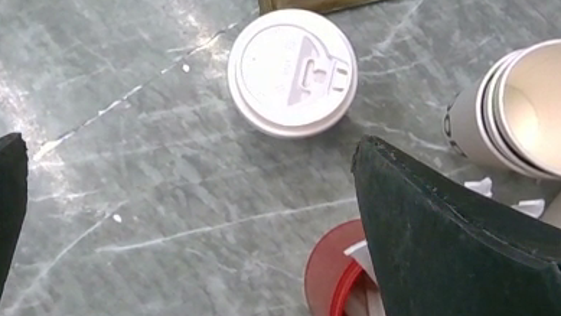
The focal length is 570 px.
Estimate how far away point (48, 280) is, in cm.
48.1
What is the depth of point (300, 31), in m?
0.39
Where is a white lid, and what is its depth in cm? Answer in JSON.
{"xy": [292, 72], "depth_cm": 38.3}
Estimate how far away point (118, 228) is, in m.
0.48
